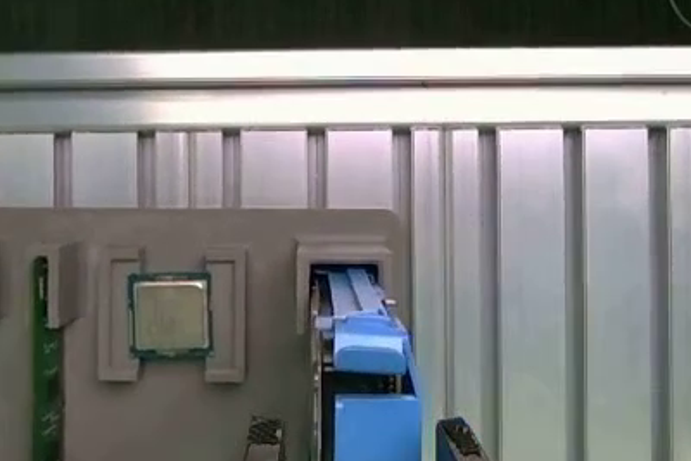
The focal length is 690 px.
Measured point to point, the green memory stick seen at [44, 372] and the processor chip seen at [166, 316] are 5.6 centimeters apart.
The physical width of the processor chip comes out to 3.5 centimeters.
